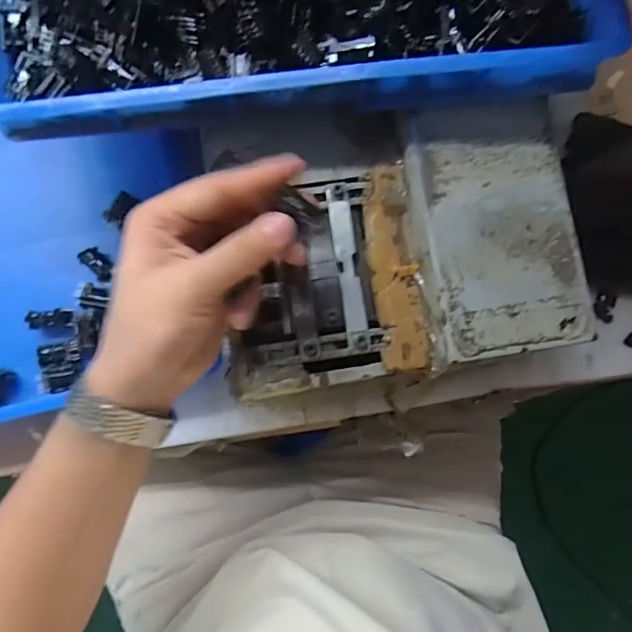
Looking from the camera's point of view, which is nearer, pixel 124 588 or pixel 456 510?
pixel 124 588

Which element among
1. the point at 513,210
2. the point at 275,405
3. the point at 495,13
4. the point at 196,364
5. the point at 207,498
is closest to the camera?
the point at 196,364

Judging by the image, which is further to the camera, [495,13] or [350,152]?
[350,152]

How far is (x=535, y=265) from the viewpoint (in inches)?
13.27

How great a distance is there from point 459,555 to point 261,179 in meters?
0.368

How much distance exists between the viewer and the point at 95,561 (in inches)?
11.68

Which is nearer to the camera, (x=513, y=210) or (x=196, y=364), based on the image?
(x=196, y=364)

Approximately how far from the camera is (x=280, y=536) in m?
0.411

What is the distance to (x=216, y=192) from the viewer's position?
260mm

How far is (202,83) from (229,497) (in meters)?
0.362

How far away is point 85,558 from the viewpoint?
28.7 cm

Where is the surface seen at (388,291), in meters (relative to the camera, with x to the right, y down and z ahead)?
(0.051, -0.017, 0.346)

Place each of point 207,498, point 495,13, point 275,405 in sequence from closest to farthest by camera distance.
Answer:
point 495,13 < point 275,405 < point 207,498

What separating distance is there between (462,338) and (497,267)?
0.055m

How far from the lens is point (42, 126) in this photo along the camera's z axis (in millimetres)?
338

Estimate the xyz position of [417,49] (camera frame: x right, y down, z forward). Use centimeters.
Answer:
(6.4, -16.8, 31.1)

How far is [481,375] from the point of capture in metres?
0.424

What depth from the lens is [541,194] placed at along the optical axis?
1.129 feet

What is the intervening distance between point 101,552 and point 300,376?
0.531 feet

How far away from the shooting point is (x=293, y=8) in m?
0.308

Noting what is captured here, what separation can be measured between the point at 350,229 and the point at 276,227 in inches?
3.66

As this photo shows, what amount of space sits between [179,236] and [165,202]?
0.019m

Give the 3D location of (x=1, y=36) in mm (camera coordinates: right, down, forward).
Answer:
(-207, -184, 325)
